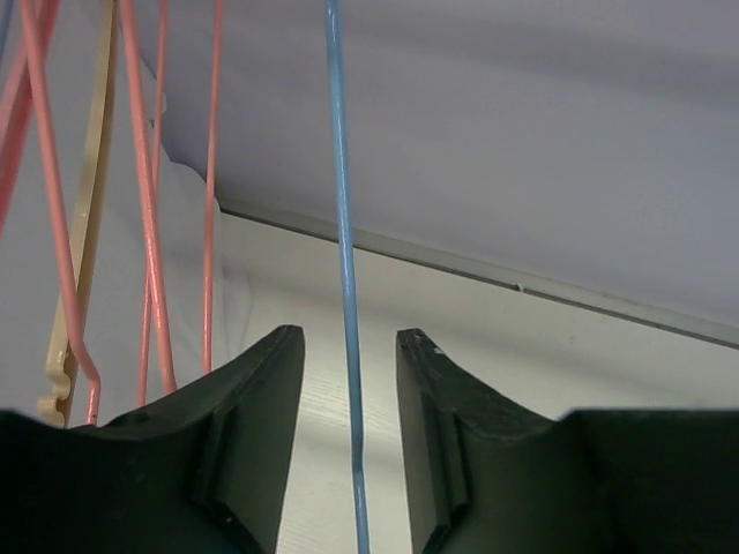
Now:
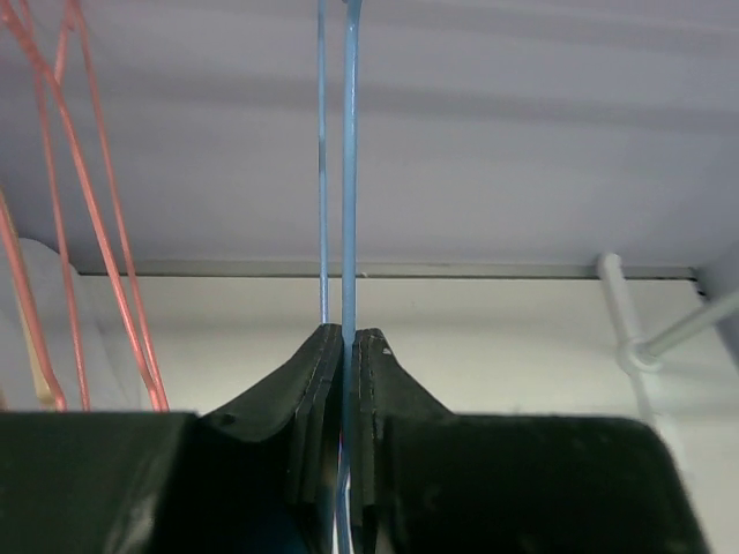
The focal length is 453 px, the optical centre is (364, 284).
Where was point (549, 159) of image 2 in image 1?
out of view
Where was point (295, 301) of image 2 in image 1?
[428, 296]
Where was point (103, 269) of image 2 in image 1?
[244, 210]
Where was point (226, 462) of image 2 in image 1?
on the gripper
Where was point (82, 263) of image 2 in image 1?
[228, 201]
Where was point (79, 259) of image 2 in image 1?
[226, 195]
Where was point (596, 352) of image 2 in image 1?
out of view
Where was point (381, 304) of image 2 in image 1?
[530, 328]
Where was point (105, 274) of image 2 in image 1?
[245, 215]
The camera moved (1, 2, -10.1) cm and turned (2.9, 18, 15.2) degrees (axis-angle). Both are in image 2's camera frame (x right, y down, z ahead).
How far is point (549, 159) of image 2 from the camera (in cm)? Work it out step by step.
Match in image 1: out of view, so can't triangulate
Estimated depth ≈ 56.7 cm
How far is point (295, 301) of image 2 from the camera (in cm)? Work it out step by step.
Match in image 1: (428, 296)
Lens distortion: small
With the camera's turn undone = (428, 296) rotated by (-2.9, -18, -15.2) degrees = (290, 321)
Disparity in y = 321 - 301 = 20 px
Pixels from centre = 321 - 284 = 37 px
Depth = (focal length * move down - pixels from centre * move ahead) / disparity = (453 * 2 - 37 * (-10.1)) / 20 = (906 - (-373.7)) / 20 = 1279.7 / 20 = 64.0 cm
